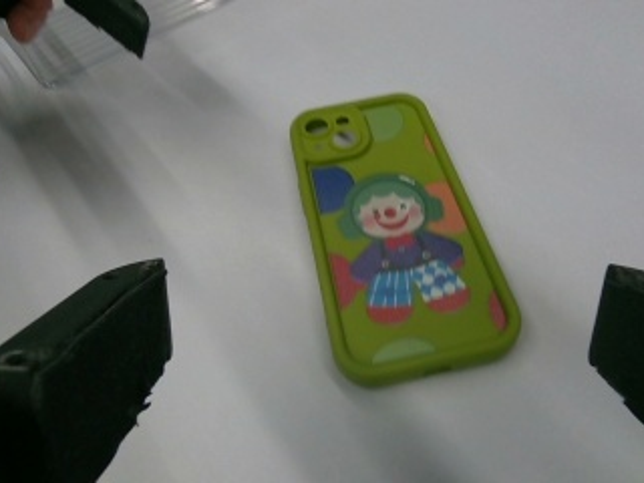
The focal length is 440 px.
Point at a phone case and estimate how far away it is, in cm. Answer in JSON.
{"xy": [419, 304], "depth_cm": 17.6}
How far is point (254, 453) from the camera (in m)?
0.161
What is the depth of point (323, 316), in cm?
18.7
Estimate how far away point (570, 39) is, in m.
0.271
